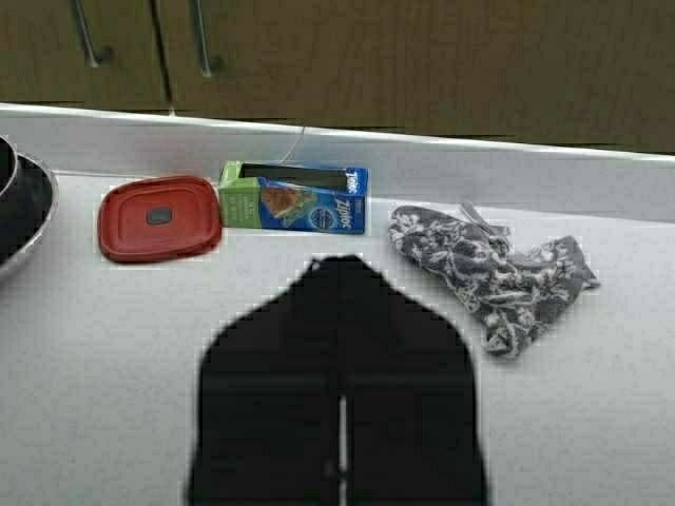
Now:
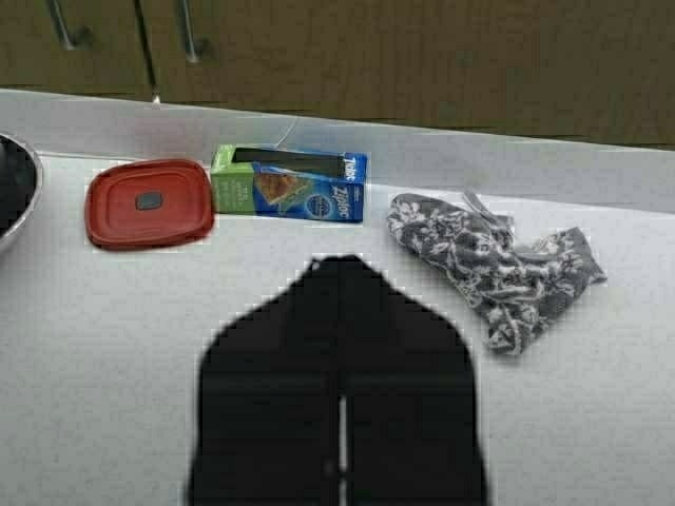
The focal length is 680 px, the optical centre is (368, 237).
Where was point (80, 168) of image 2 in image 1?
[94, 185]
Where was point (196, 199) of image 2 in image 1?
[204, 214]
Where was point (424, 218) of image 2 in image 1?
[423, 228]
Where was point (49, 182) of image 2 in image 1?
[64, 200]
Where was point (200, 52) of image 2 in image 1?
[214, 68]
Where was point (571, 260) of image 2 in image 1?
[564, 267]
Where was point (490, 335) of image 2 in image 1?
[488, 339]
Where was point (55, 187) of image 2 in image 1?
[70, 204]
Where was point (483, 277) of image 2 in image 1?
[481, 283]
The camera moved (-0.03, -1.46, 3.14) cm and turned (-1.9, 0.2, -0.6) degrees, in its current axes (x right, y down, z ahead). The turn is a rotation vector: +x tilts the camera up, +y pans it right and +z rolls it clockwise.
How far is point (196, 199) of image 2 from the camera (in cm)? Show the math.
Same point in image 1: (204, 214)
Lens distortion: small
With the camera's turn undone = (204, 214) rotated by (1.9, -0.2, 0.6) degrees = (202, 190)
Parallax in y = 190 - 199 = -9 px, too small to triangulate
Estimated depth ≈ 82.9 cm
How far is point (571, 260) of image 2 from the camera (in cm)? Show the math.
Same point in image 1: (564, 267)
Lens distortion: small
With the camera's turn undone = (564, 267) rotated by (1.9, -0.2, 0.6) degrees = (561, 246)
Parallax in y = 246 - 260 = -14 px
Pixels from centre = 246 - 237 = 9 px
Depth = (focal length * move down - pixels from centre * move ahead) / parallax = (680 * (-1.46) - 9 * 3.14) / (-14) = (-992.8 - 28.26) / (-14) = -1021.06 / (-14) = 72.9 cm
